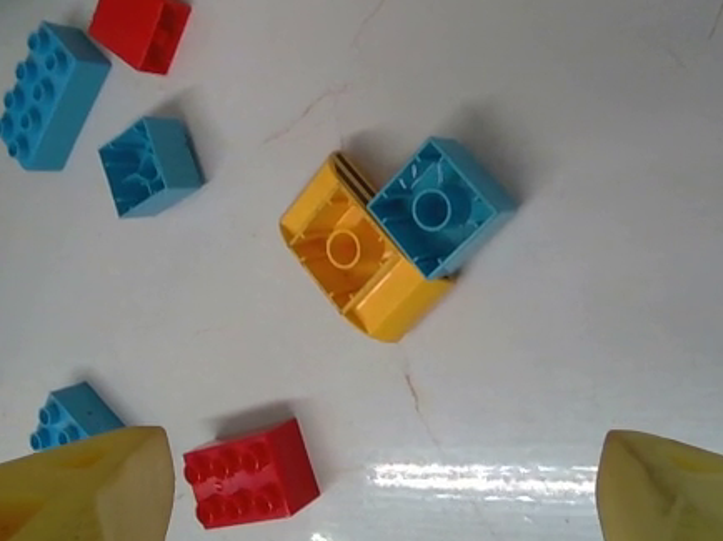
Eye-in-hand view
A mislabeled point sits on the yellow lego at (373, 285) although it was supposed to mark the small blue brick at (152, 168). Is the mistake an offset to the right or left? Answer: Right
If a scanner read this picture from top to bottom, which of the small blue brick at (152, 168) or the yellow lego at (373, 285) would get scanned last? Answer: The yellow lego
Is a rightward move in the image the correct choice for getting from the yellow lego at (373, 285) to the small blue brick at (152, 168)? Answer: No
